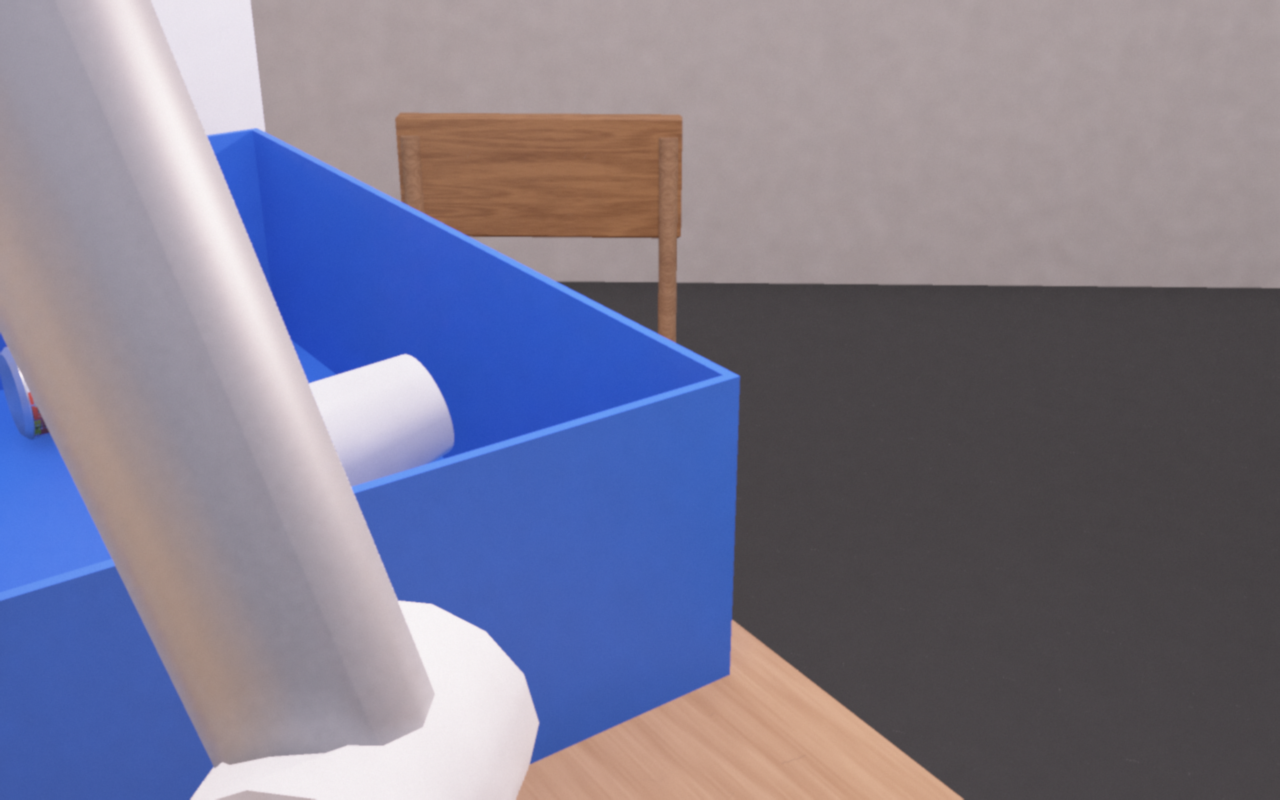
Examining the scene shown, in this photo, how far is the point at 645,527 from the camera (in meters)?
0.646

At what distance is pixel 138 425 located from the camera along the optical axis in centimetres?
28.3

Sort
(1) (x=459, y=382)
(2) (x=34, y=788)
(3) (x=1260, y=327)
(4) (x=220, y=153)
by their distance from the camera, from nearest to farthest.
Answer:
(2) (x=34, y=788), (1) (x=459, y=382), (4) (x=220, y=153), (3) (x=1260, y=327)

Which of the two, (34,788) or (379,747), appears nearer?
(379,747)

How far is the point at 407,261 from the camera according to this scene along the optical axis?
90.8 centimetres

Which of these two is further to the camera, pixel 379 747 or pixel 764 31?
pixel 764 31

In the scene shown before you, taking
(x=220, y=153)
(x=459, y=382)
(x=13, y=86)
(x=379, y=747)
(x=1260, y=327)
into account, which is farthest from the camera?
(x=1260, y=327)

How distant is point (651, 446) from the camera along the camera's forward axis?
24.82 inches

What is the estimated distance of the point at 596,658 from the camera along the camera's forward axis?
65.7cm

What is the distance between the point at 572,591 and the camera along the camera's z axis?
63.2cm

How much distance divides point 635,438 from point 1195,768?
1.667 meters

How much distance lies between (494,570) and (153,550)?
311 millimetres

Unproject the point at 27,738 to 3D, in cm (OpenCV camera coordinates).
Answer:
(-22.1, 12.2, 49.8)

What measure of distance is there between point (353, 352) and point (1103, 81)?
304.0 cm

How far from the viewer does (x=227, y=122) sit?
49.45 inches

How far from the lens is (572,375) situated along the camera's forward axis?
2.514 feet

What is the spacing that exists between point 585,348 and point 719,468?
0.125 m

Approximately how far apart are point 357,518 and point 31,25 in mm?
126

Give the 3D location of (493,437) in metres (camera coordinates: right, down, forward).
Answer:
(-0.092, 0.024, 0.867)

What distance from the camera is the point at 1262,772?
6.504 ft

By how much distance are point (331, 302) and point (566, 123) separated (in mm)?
1037

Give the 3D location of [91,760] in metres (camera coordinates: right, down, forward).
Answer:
(-0.205, 0.135, 0.516)
